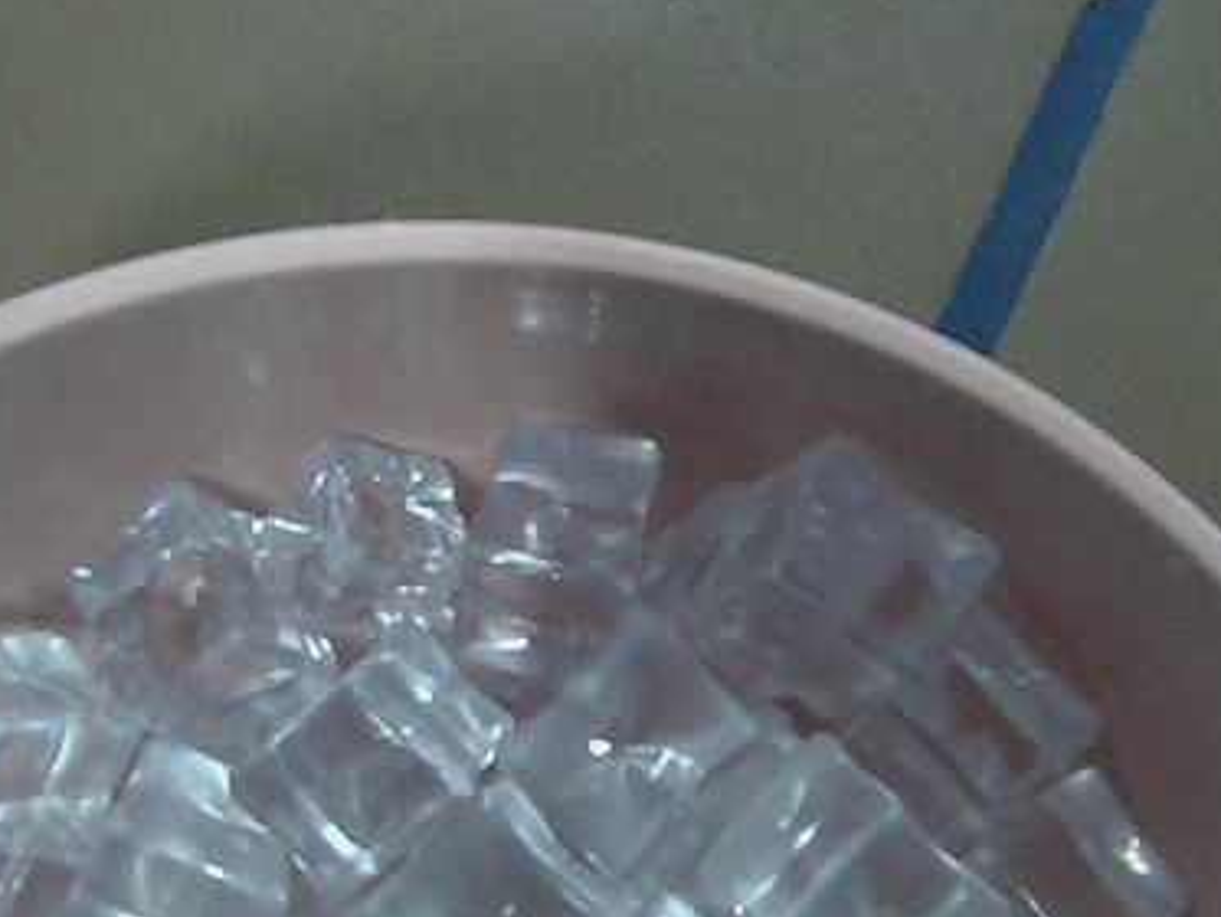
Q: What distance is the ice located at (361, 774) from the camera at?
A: 17.7cm
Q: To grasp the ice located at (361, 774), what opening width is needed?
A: 2.0cm
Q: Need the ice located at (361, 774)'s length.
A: 2.8cm
